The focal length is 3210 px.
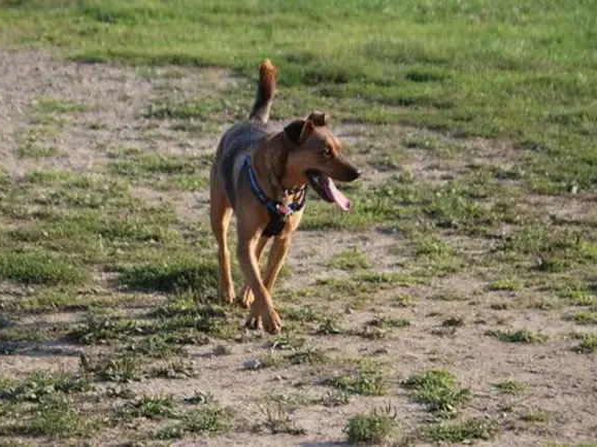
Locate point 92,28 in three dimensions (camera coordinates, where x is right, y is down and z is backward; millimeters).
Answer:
(-2092, -1982, -32556)

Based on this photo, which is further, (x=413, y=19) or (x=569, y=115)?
(x=413, y=19)

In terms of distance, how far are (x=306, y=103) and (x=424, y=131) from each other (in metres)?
1.79

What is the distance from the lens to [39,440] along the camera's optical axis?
42.1 ft

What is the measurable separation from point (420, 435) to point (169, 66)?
16.5m

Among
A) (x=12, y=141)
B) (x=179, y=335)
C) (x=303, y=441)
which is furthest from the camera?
(x=12, y=141)

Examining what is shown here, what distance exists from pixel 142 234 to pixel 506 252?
2.21 metres

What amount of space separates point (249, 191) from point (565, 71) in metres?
13.3

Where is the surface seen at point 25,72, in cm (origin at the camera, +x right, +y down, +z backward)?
(-246, -136, -2887)

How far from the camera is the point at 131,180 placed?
22.0 meters

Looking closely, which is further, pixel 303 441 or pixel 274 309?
pixel 274 309

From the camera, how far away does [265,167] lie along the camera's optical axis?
53.0 feet

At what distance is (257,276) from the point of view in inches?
629

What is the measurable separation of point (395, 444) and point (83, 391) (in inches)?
68.9

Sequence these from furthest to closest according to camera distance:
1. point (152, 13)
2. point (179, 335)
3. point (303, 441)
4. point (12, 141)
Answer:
point (152, 13), point (12, 141), point (179, 335), point (303, 441)

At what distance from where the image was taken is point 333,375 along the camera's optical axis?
14.5 meters

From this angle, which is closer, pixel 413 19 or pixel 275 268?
pixel 275 268

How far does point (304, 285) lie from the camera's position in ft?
58.2

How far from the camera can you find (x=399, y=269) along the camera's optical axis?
60.7ft

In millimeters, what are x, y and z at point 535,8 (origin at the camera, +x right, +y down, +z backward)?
(2625, -2380, -35539)

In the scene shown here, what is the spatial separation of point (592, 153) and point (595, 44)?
317 inches

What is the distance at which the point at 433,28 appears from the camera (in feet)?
108

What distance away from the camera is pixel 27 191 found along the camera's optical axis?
70.1 ft
